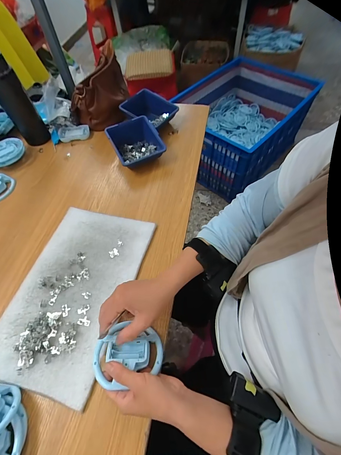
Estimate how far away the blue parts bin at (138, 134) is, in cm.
60.5
